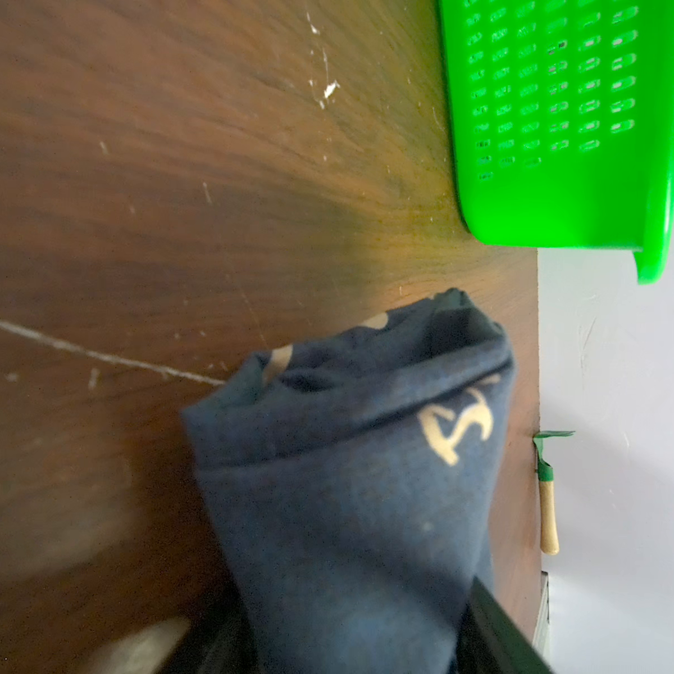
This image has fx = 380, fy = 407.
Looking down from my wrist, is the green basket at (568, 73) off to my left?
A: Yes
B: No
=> B
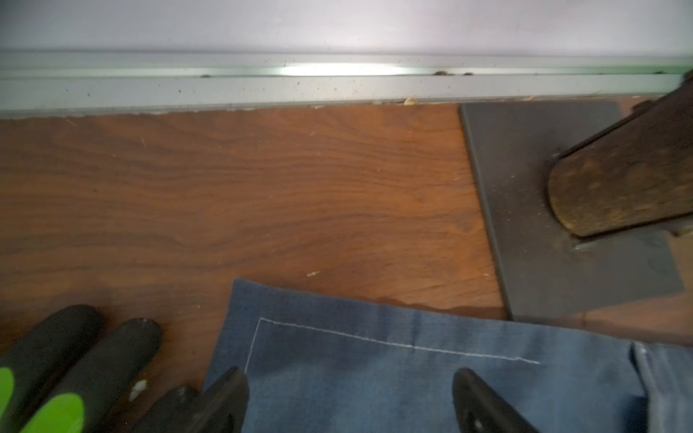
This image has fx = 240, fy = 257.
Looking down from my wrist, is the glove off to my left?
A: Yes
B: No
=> A
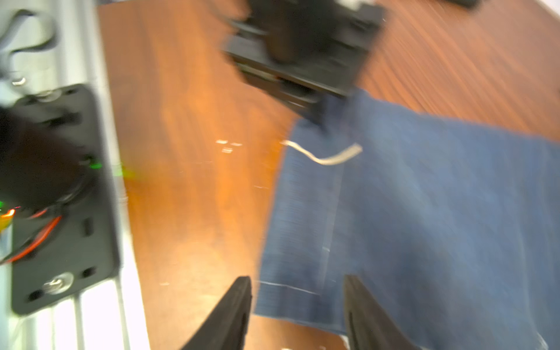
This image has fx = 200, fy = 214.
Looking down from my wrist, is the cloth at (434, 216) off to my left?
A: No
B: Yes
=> A
